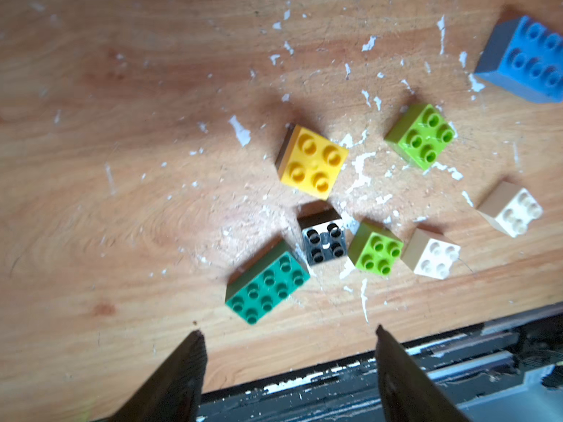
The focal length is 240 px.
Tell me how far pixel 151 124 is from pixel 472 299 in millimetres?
337

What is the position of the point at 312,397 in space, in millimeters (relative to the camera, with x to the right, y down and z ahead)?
(35, 199, 283)

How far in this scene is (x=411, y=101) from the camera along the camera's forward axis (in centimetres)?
17.5

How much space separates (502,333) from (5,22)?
50.6 centimetres

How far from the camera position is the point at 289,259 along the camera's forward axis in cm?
18.8

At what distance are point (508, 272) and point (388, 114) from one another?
8.60 inches

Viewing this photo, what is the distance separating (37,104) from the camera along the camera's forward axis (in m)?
0.146

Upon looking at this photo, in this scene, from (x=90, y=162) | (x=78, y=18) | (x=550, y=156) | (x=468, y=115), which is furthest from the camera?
(x=550, y=156)

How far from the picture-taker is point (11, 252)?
0.176 metres

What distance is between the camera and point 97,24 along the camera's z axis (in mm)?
136

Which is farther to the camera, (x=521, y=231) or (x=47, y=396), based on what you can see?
(x=47, y=396)

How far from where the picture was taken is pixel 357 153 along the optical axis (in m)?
0.184

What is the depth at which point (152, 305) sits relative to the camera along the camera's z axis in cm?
20.8

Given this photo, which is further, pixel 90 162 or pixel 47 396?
pixel 47 396

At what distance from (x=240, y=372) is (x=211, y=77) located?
24.9 centimetres

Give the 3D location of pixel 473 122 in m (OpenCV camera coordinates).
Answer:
(0.152, -0.066, 0.188)

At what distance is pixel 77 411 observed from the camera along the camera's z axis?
238mm

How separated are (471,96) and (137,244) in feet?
0.898

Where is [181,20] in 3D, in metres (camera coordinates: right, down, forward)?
(-0.058, -0.104, 0.140)

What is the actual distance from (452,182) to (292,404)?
27.6 cm

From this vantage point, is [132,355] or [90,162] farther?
[132,355]

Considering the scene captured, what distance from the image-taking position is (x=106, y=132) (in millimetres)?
157

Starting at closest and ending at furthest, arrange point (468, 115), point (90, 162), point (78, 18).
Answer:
point (78, 18) → point (90, 162) → point (468, 115)
